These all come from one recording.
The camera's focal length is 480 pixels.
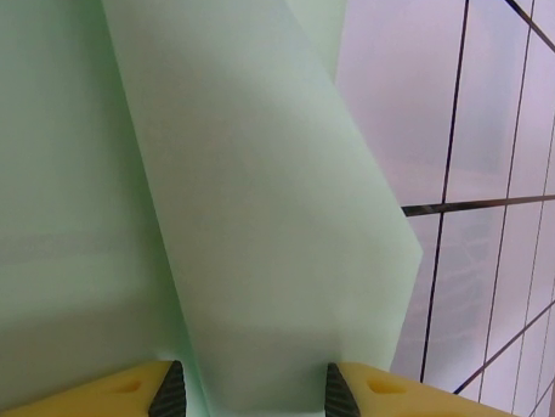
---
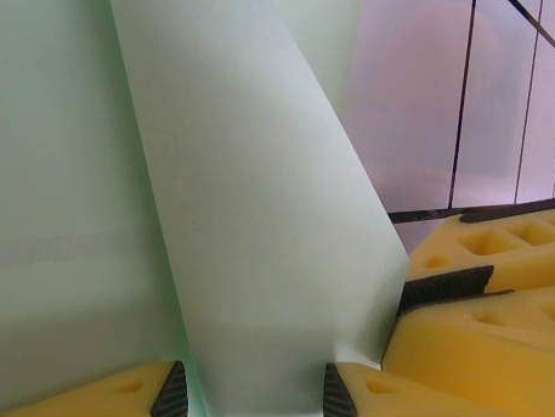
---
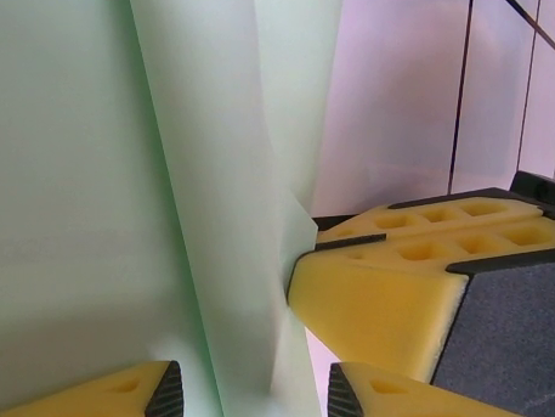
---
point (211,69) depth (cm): 8.8
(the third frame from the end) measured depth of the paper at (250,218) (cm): 8.2
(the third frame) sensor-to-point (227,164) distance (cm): 9.6
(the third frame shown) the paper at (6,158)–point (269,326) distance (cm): 6.3
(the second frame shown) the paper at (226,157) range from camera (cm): 8.0
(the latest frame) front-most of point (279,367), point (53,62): point (53,62)
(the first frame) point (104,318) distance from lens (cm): 8.5
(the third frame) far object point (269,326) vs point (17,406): point (269,326)
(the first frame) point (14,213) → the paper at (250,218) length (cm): 3.7
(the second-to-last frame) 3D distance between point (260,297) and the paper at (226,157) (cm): 2.6
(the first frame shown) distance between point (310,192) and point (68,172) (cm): 4.1
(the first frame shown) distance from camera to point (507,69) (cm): 25.2
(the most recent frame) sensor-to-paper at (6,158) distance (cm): 6.8
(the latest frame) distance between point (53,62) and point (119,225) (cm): 2.9
